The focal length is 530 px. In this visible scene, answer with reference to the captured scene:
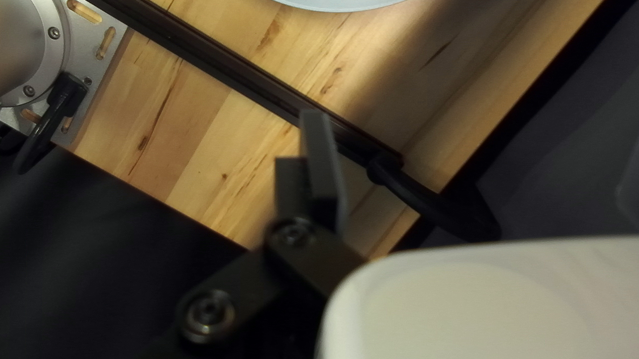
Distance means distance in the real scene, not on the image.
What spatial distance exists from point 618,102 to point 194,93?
0.31m

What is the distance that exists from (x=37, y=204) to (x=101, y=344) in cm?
14.1

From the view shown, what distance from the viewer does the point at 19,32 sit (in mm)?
348

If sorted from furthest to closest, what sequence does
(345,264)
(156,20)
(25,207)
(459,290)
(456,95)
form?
(25,207) → (456,95) → (156,20) → (345,264) → (459,290)

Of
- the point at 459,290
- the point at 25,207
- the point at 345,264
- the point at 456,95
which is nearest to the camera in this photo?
the point at 459,290

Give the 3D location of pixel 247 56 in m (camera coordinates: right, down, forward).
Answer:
(-0.056, -0.095, 0.403)

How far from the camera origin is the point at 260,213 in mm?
466

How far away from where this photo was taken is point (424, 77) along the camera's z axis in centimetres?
41.1

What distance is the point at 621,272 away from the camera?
7.9 cm

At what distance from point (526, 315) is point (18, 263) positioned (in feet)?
1.46

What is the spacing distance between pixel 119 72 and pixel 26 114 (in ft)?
0.29

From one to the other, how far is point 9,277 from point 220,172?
7.45 inches

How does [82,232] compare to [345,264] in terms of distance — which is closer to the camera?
[345,264]

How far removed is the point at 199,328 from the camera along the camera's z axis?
0.09 m

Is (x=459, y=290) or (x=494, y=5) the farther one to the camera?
(x=494, y=5)

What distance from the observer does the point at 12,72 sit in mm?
353

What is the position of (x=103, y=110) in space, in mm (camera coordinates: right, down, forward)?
(-179, -57, 423)

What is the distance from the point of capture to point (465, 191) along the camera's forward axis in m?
0.44

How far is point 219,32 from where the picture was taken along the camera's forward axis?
15.52 inches

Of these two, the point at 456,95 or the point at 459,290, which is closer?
the point at 459,290

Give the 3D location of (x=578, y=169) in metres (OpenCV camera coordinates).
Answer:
(0.185, -0.008, 0.407)

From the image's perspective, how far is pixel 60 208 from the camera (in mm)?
458

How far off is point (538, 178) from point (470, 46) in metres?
0.11
